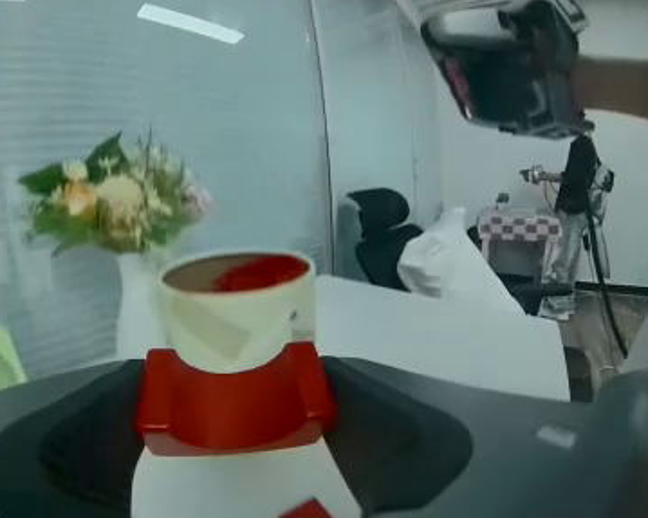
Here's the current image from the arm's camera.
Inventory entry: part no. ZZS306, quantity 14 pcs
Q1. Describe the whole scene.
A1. A gripper with a red, curved part is in front of a pale cup in an office-like room. Behind it are a bouquet in a white vase, a white table, a dark chair and a frosted glass wall. On the right, a person stands near a small table with a checkered cover, and another device is held up in the upper corner.

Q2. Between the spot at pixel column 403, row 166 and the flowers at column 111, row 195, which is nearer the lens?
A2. flowers at column 111, row 195

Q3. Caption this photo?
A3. A red-tipped gripper faces a pale cup in a room with a bouquet and a white table.

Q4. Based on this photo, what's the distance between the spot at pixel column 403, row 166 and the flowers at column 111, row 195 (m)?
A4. 1.603

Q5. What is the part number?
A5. The part number is ZZS306.

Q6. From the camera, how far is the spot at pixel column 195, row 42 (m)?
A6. 0.450

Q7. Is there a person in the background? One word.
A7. Yes

